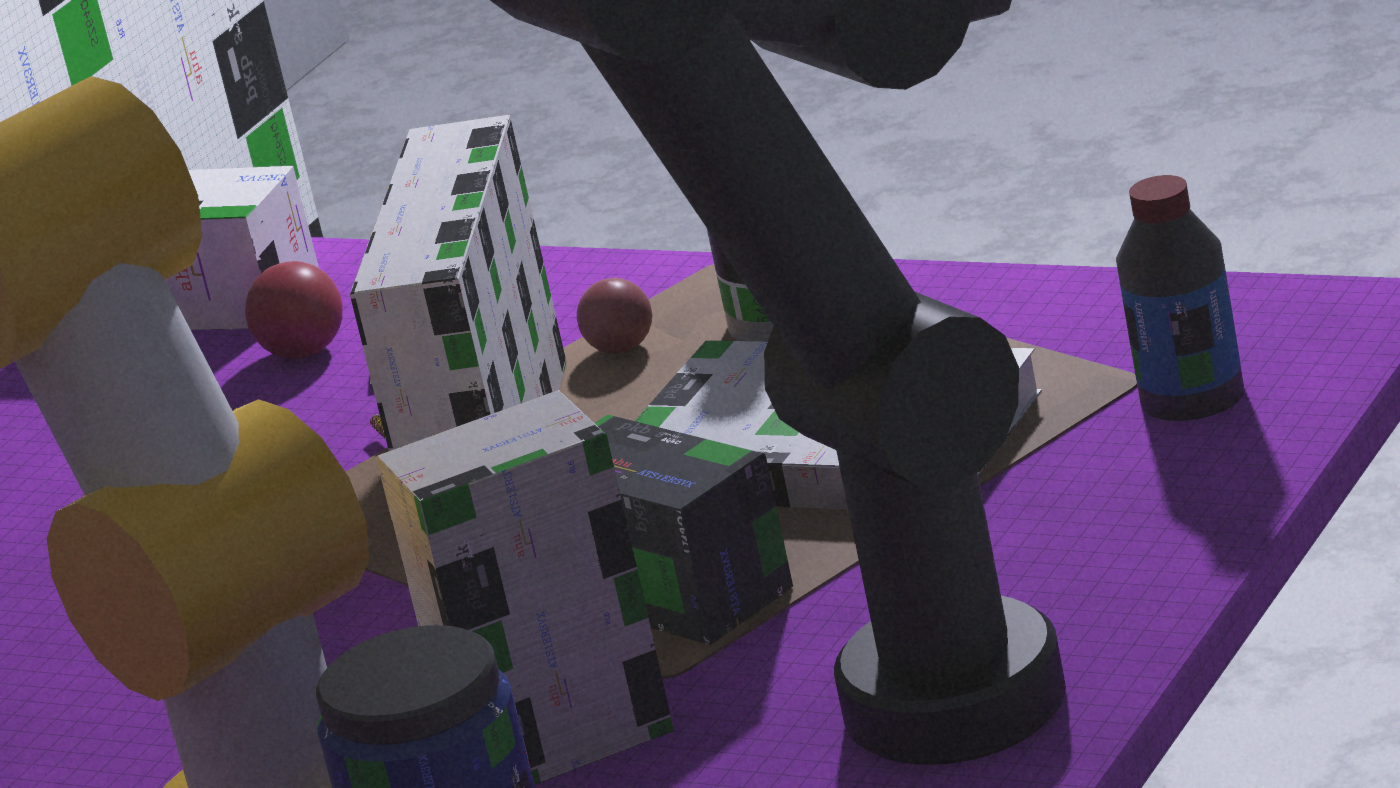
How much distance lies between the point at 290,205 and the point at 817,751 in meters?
0.714

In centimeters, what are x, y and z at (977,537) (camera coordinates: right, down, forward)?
(12.9, 6.6, 218.7)

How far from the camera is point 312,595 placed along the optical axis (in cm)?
216.1

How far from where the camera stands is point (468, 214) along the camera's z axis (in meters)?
2.490

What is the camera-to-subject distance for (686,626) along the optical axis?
235.0 cm

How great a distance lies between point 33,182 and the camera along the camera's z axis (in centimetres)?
210.1

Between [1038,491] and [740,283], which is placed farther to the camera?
[740,283]

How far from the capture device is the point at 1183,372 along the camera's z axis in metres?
2.453

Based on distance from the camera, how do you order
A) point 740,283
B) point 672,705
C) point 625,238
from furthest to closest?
point 625,238 → point 740,283 → point 672,705

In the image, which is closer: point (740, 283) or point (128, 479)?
point (128, 479)

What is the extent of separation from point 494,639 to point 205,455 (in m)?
0.177

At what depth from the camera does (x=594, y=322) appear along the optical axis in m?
2.647

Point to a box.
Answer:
(455, 285)

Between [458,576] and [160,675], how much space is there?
15.2 centimetres

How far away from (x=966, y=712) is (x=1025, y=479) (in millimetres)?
279

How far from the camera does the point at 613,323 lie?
2644mm

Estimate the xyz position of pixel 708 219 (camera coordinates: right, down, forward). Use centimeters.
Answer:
(0.4, -7.7, 208.2)

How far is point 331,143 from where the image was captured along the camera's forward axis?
505.0 cm
